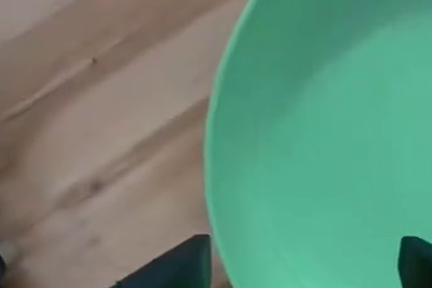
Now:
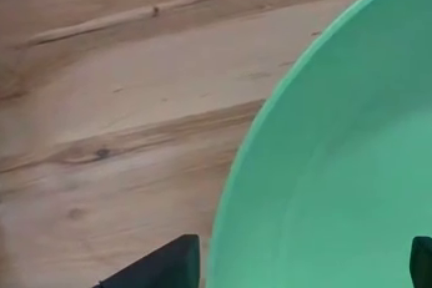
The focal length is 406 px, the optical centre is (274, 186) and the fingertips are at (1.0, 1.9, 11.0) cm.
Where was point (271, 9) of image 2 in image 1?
[185, 25]
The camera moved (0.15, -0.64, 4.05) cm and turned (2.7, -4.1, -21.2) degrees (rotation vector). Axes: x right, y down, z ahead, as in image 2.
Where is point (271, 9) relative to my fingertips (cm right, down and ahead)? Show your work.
Match in image 1: (185, 25)
Lens distortion: small
Without the rotation = (185, 25) rotated by (-2.7, 4.1, 21.2) degrees = (275, 32)
Disparity in y = 32 − 9 = 23 px
Pixels from centre = 32 − 186 = -154 px
Depth = (focal length × move down − pixels from centre × move ahead) ÷ disparity = (406 × (-0.64) − (-154) × 4.05) ÷ 23 = (-259.84 − (-623.7)) ÷ 23 = 363.86 ÷ 23 = 15.8 cm
Right of the camera = (x − centre x) × depth ÷ focal length = (271 − 274) × 15.8 ÷ 406 = -0.1 cm
Down from the camera = (y − centre y) × depth ÷ focal length = (9 − 186) × 15.8 ÷ 406 = -6.9 cm
From the fingertips = (right, down, depth) − fingertips = (-0.1, -6.9, 15.8) − (1.0, 1.9, 11.0) = (-1.1, -8.8, 4.8) cm
Between the fingers? no
